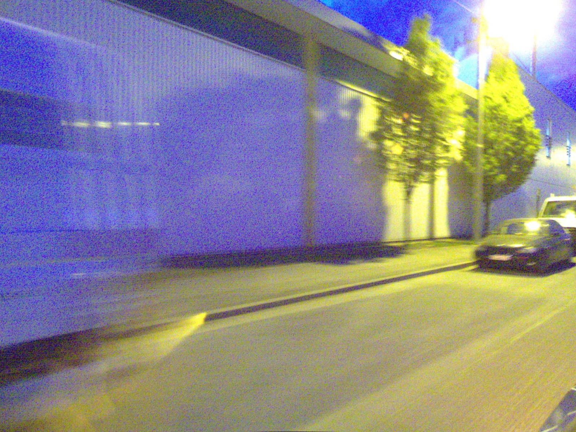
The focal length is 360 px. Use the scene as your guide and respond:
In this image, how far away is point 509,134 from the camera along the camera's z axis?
16377 mm

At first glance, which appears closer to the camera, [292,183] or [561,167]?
[292,183]

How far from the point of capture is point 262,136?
1085 centimetres

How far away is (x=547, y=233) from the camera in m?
9.92

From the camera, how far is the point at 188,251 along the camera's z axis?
9430mm

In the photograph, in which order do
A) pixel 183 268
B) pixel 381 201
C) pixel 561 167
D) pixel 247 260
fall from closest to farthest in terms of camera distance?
pixel 183 268, pixel 247 260, pixel 381 201, pixel 561 167

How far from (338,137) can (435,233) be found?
7.74 metres

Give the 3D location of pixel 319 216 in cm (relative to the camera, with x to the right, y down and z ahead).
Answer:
(111, 3, 1247)

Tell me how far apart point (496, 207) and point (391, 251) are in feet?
45.9

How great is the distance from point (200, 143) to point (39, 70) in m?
7.59

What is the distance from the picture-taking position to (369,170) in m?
14.2

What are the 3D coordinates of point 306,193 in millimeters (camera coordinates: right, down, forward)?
(616, -724, 12000)

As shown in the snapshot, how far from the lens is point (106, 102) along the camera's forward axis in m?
2.85

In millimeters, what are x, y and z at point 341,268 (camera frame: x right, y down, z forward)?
(1336, 1251, 8911)

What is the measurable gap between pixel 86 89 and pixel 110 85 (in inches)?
6.3

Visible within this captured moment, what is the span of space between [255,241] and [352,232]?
451 cm

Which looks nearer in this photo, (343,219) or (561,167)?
(343,219)

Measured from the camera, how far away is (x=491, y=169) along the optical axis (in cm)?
1726

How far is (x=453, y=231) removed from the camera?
18.8m

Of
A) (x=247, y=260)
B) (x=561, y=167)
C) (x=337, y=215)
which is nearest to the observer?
(x=247, y=260)

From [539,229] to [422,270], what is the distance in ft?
18.7

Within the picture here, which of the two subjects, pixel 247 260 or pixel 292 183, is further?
pixel 292 183

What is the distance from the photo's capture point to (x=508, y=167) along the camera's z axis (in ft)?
54.9
